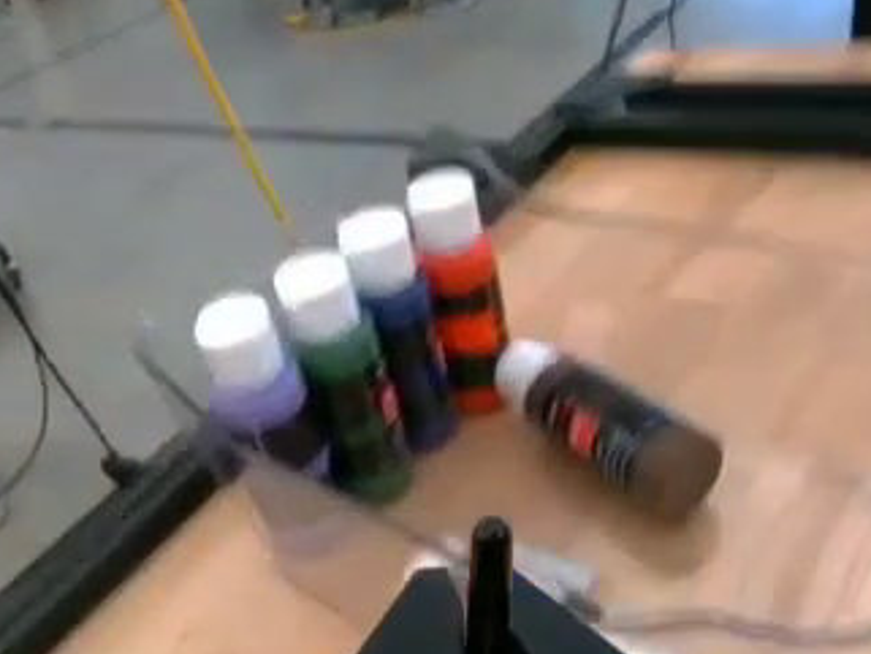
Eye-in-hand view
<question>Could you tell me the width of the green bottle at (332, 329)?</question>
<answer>2.9 centimeters</answer>
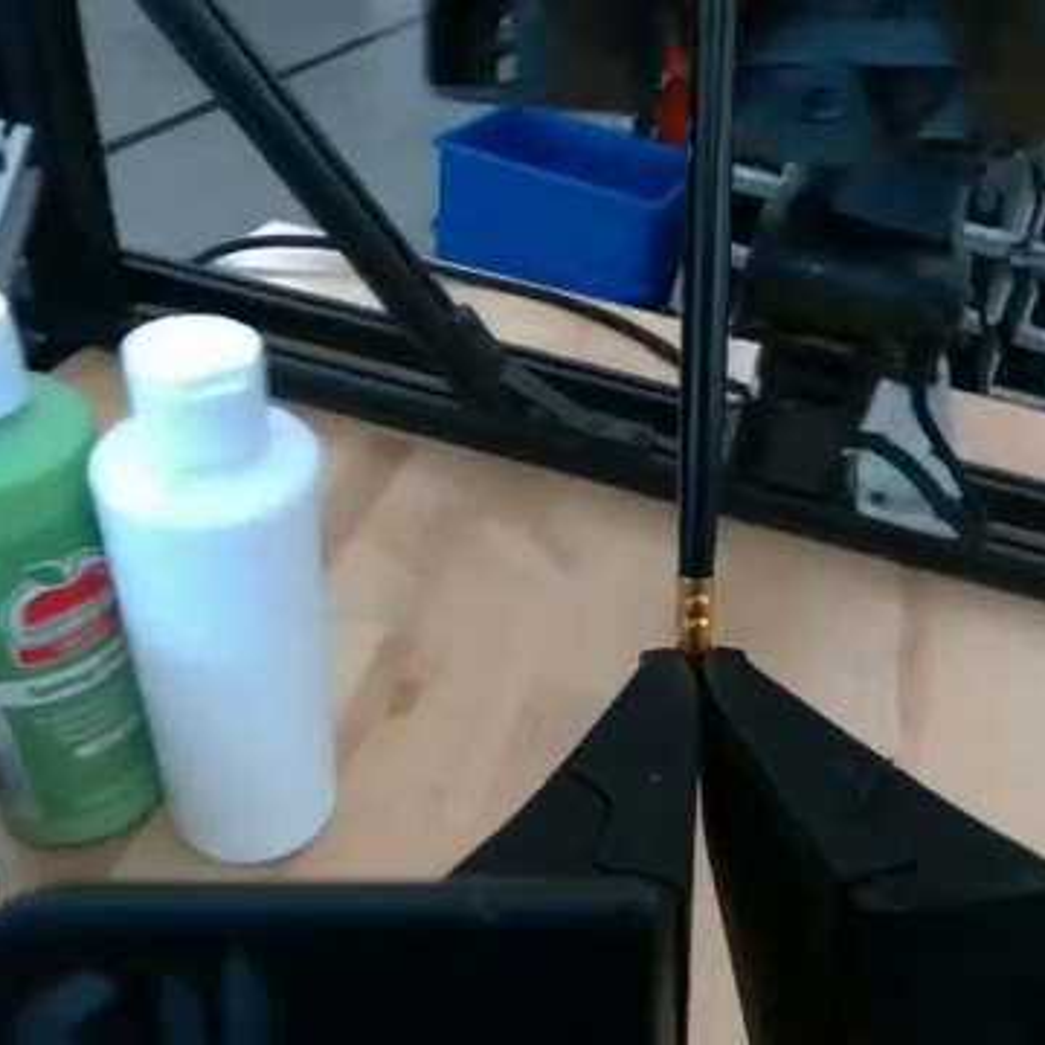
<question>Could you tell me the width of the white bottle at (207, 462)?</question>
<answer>4.6 centimeters</answer>
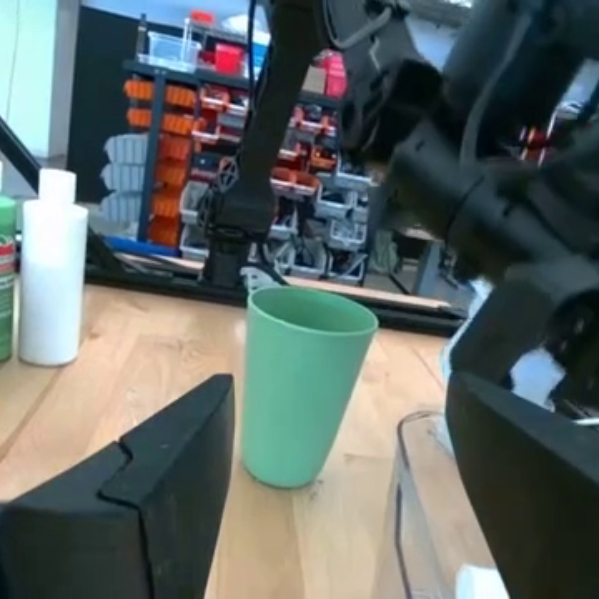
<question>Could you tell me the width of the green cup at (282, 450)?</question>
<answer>6.9 centimeters</answer>
